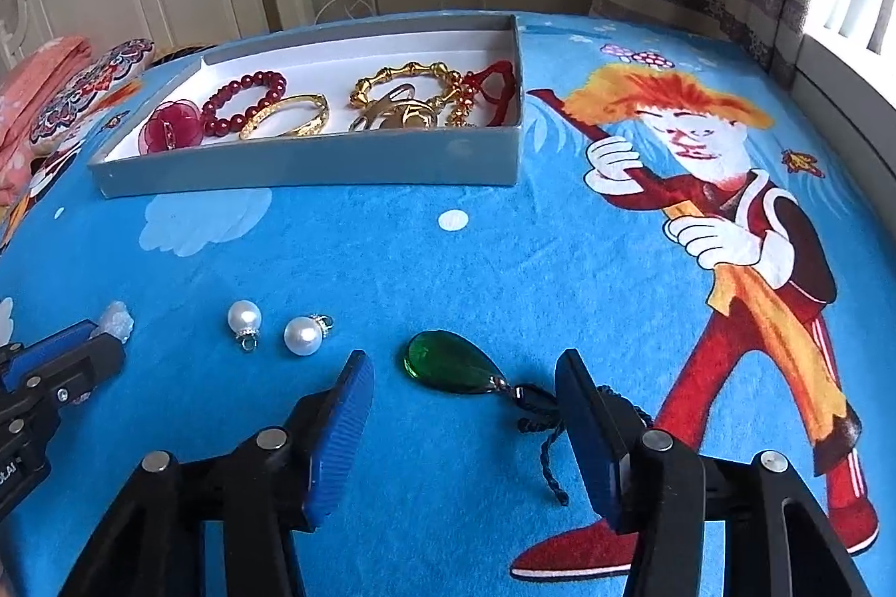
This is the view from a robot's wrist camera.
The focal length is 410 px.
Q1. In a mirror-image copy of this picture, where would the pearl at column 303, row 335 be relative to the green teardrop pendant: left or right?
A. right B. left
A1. A

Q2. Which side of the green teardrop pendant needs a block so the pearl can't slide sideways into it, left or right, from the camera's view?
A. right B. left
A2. B

